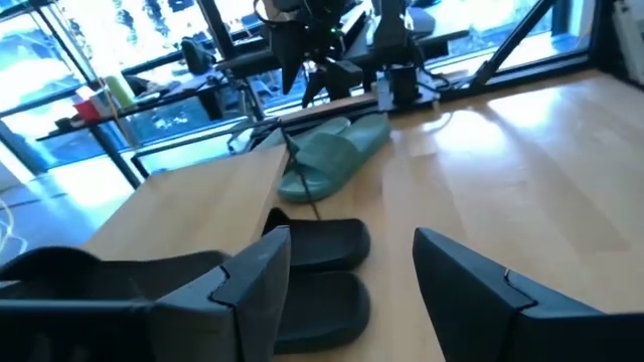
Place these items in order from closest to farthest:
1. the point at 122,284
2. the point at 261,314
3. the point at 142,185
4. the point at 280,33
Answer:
the point at 261,314, the point at 122,284, the point at 142,185, the point at 280,33

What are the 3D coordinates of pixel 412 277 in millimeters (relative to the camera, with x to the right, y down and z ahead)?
(96, 102, 359)

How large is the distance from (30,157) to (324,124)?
4622mm

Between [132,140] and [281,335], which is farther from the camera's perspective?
[132,140]

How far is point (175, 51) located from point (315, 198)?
3.107m

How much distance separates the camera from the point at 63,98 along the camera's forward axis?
11.279 ft

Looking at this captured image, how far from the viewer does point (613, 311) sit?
0.271 meters

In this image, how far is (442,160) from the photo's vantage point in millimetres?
525

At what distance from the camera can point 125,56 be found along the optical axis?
121.99 inches

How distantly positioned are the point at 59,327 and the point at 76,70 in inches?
169.79

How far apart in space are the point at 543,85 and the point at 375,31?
0.347 meters

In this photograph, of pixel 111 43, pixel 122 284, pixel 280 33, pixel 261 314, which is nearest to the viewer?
pixel 261 314

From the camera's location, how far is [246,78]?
1.142 metres

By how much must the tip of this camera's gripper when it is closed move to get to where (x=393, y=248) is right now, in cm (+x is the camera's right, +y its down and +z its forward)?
(7.5, 6.0, 29.2)

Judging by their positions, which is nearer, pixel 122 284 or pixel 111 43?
pixel 122 284

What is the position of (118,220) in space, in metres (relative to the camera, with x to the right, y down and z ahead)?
(-0.224, 0.039, 0.350)

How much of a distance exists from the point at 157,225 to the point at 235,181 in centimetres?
8.6

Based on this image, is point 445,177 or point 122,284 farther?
point 445,177

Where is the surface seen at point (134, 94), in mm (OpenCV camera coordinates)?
(-1414, -674, 2398)

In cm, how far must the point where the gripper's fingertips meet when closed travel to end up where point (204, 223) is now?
21.8

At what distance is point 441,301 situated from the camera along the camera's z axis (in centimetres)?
8.3

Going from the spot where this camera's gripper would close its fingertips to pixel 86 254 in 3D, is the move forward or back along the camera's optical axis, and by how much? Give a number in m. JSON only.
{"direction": "forward", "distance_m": 0.124}

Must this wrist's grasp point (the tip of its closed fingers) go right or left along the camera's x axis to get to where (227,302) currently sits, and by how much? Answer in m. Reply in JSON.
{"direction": "left", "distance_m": 0.028}

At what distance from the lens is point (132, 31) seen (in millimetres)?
2982

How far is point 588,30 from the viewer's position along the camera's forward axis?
24.31 inches

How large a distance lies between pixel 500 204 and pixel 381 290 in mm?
190

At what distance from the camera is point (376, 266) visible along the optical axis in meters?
0.386
